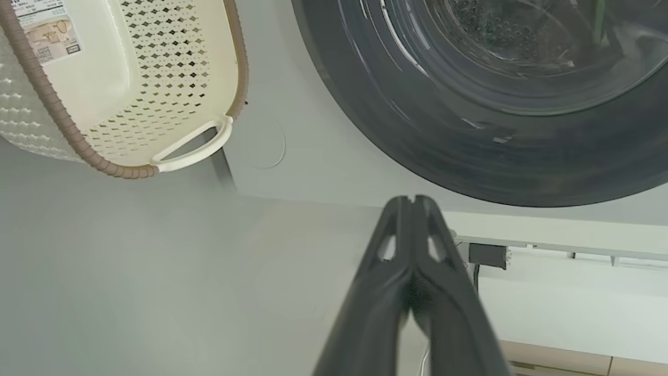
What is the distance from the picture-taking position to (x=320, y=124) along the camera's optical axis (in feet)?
1.758

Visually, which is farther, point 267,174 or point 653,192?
point 267,174

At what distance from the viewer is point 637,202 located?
0.417 metres

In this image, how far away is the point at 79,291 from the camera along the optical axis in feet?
1.767

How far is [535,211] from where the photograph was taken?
1.596ft

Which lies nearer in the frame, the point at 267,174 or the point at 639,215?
the point at 639,215

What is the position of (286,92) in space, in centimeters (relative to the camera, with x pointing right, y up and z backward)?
(-5.6, 11.4, -52.5)

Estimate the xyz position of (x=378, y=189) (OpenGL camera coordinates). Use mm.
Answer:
(56, -2, -555)

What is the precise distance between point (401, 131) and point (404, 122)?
0.010 metres

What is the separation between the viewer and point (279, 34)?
48.8cm

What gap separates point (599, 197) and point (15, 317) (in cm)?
58.3

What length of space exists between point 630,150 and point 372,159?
282mm

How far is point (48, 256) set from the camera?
0.502m

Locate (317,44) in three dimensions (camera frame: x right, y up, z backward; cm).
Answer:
(-1.7, 14.2, -43.1)

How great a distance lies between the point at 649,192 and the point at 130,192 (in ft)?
1.971

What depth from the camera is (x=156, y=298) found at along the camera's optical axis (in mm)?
643

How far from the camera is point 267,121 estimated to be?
563 millimetres

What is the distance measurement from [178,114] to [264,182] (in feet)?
0.542

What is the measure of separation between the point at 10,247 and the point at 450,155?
43.7 cm

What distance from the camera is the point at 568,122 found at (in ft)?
1.321
